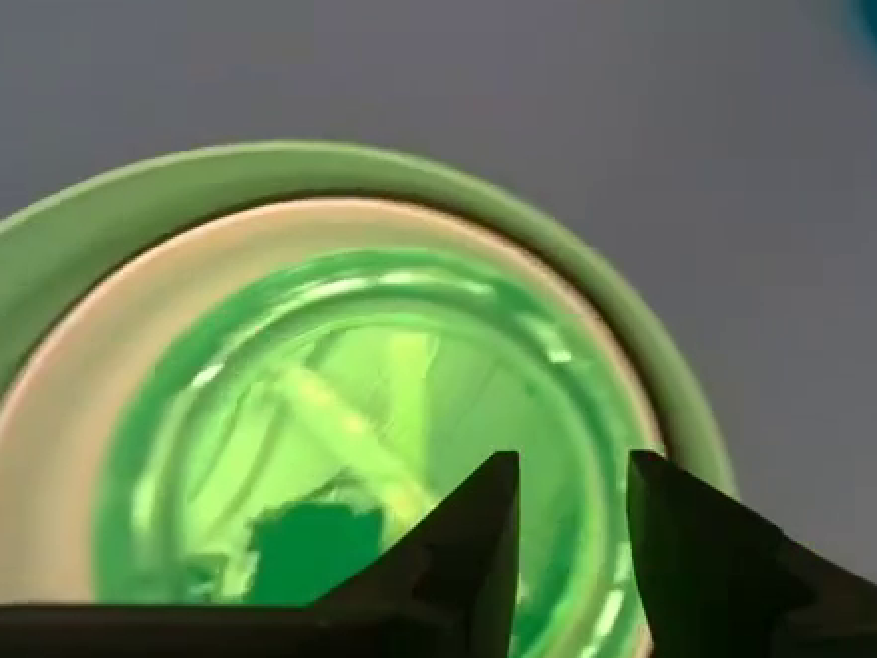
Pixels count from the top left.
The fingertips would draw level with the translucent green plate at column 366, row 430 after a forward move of 8.5cm.
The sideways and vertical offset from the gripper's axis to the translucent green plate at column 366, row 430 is 5.5cm to the left and 3.2cm down.
